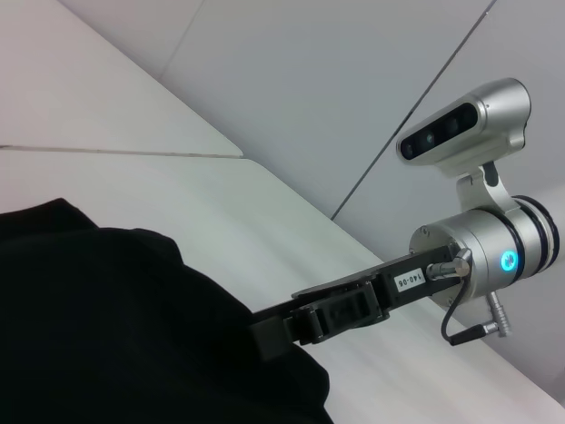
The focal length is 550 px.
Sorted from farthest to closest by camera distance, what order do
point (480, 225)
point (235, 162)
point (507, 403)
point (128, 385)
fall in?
1. point (235, 162)
2. point (507, 403)
3. point (480, 225)
4. point (128, 385)

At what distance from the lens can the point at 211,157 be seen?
750 millimetres

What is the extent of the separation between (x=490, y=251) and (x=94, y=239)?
262mm

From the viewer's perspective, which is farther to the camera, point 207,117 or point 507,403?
point 207,117

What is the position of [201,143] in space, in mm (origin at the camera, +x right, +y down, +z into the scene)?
(-112, -94, 761)

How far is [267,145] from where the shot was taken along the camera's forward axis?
2.900 feet

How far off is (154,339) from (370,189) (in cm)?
56.1

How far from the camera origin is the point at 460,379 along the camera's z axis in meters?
0.602

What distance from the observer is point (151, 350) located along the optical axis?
0.319 metres

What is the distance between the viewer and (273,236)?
0.633 m

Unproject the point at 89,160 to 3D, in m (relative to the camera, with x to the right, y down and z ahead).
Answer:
(-0.178, -0.048, 0.510)

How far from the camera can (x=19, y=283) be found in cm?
30.2

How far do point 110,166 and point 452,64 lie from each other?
1.637 feet

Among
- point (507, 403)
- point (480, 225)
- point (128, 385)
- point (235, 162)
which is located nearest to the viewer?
point (128, 385)

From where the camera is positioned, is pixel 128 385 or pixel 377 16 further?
pixel 377 16

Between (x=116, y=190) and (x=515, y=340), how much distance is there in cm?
59.9

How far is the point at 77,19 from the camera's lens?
91.9 cm

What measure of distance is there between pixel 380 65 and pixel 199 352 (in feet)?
1.928

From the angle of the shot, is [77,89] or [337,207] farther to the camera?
[337,207]

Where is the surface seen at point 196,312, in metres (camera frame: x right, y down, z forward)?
(-0.056, 0.066, 0.361)

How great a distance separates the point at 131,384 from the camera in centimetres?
29.0

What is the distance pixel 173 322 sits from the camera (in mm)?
350

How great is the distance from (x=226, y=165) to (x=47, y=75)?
0.243 m
